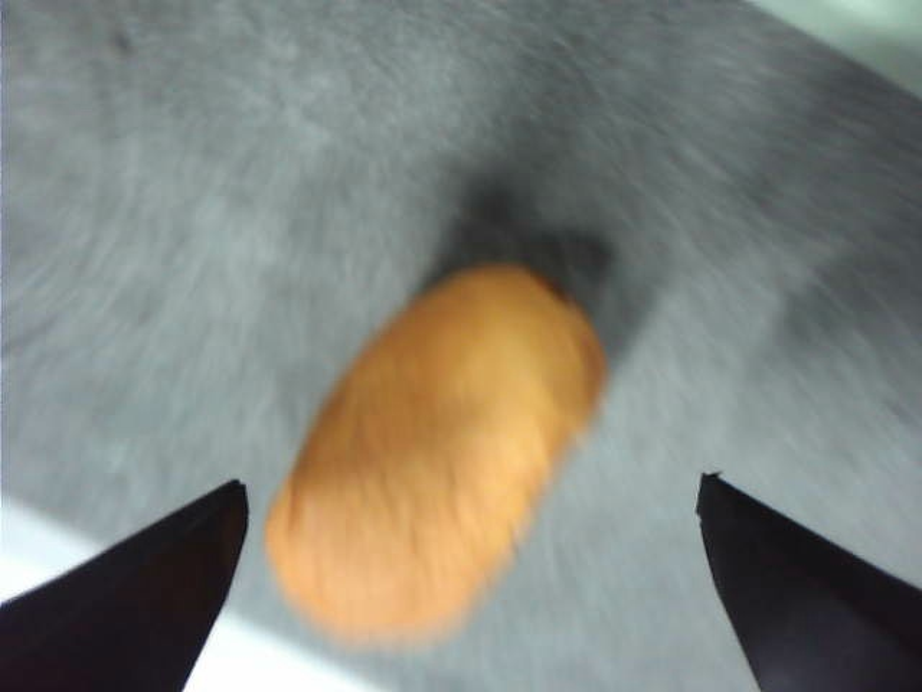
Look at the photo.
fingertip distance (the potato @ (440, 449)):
1.2 cm
